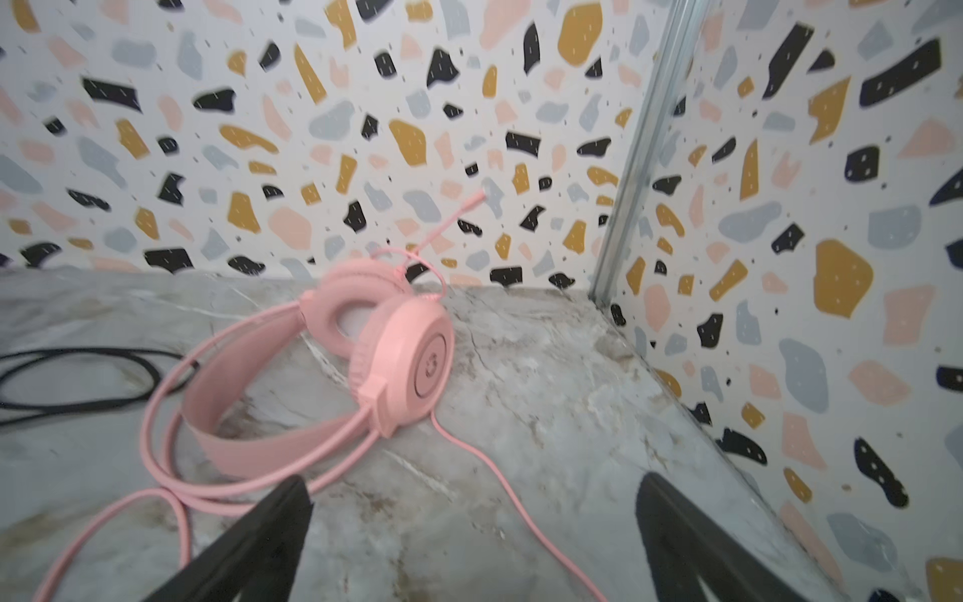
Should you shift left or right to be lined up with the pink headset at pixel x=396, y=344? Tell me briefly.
Looks like left.
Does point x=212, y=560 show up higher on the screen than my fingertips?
No.
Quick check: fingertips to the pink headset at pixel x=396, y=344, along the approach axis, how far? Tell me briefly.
Around 5.6 in to go.
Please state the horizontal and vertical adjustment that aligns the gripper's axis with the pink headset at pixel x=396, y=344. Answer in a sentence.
The gripper should go 2.1 in to the left and 2.0 in down.
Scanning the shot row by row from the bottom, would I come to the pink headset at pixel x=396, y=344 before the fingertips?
No.
